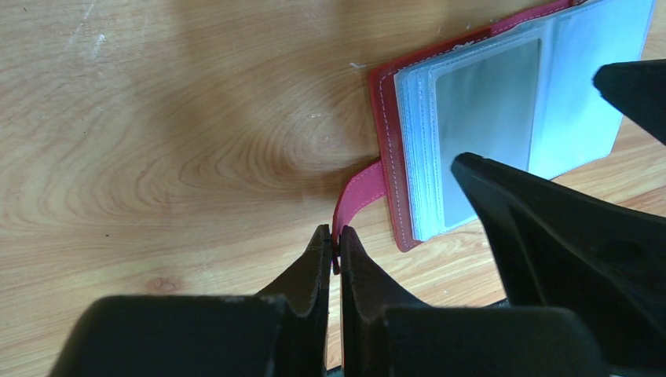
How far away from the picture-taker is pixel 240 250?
15.6 centimetres

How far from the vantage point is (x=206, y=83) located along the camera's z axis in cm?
11.6

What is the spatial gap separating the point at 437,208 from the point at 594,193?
0.156 metres

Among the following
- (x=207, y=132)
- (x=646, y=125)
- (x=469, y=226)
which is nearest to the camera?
(x=207, y=132)

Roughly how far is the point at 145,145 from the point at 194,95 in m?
0.025

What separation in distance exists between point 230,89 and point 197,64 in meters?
0.013

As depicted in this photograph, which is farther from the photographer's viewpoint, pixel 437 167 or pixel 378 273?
pixel 437 167

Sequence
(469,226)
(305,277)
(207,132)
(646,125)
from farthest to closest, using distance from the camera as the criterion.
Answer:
(469,226) > (646,125) > (207,132) > (305,277)

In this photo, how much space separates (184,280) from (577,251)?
14.9cm

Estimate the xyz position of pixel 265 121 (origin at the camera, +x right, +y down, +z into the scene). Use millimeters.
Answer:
(-28, -27, 131)

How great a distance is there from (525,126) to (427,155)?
58 mm

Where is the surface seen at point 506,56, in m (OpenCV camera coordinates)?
(0.073, -0.059, 0.147)

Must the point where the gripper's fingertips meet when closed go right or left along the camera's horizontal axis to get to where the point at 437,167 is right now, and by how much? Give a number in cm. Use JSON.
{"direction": "right", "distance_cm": 4.8}

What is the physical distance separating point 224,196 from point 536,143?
0.526 ft

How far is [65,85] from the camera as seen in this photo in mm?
102

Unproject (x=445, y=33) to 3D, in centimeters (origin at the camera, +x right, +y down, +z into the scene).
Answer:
(4.4, -6.6, 14.0)

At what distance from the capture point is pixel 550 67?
15.9 centimetres

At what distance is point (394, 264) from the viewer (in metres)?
0.202

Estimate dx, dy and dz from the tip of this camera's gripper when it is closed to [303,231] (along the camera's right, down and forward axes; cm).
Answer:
(-1.6, 0.2, 1.5)

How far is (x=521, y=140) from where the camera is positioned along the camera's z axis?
0.569ft

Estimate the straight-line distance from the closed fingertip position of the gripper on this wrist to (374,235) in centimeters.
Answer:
4.0

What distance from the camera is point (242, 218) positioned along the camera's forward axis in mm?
148

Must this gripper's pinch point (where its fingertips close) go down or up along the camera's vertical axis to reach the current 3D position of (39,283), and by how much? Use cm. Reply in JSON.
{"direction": "down", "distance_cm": 1.8}

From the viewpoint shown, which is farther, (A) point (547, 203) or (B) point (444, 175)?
(B) point (444, 175)

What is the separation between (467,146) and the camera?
16.1 cm

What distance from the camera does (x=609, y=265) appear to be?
0.254 ft

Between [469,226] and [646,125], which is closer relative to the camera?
[646,125]
